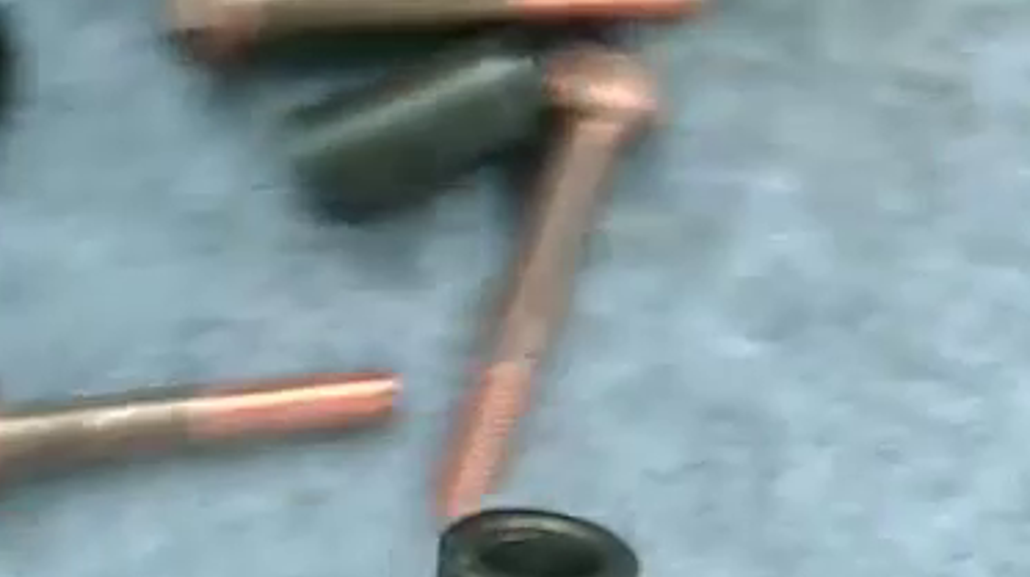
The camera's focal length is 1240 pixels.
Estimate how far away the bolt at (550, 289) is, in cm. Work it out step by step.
Actual size ≈ 6.6 cm
Endpoints: (502, 470), (614, 51)
Size in pixels = sqrt((614 - 502)^2 + (470 - 51)^2) = 434 px
Depth = focal length * actual size / size in pixels = 1240 * 6.6 / 434 = 18.9 cm
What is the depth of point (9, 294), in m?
0.196
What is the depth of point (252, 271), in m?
0.194
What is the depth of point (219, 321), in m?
0.195
